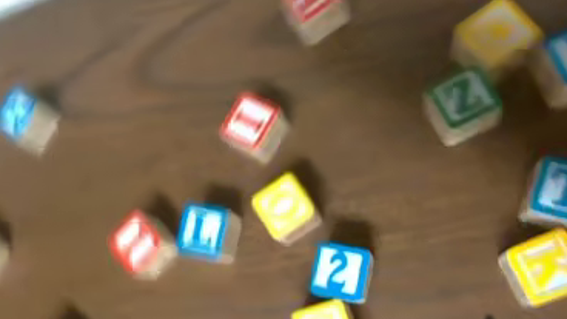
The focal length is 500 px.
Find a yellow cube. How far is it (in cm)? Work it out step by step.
Location: (281, 207)
Opposite edges: (264, 224), (309, 193)
Size in pixels = sqrt((309 - 264)**2 + (224 - 193)**2) = 55 px
Actual size ~ 3.3 cm
Distance = focal length * actual size / size in pixels = 500 * 3.3 / 55 = 30.0 cm
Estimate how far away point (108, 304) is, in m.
0.36
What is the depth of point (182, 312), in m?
0.34
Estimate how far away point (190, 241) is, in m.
0.32
